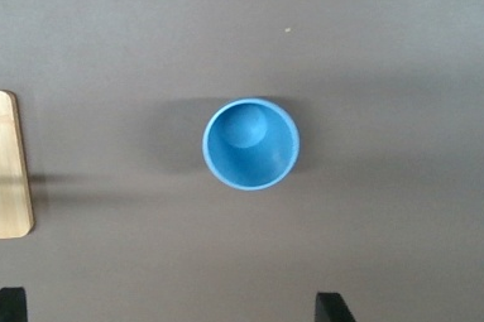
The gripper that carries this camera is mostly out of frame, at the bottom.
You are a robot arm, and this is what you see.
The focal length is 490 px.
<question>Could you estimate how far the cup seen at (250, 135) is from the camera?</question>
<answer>roughly 20.2 in</answer>
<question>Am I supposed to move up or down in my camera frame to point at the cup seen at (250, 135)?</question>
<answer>up</answer>
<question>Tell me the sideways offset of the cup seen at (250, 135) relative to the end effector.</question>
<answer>right 2.4 in</answer>
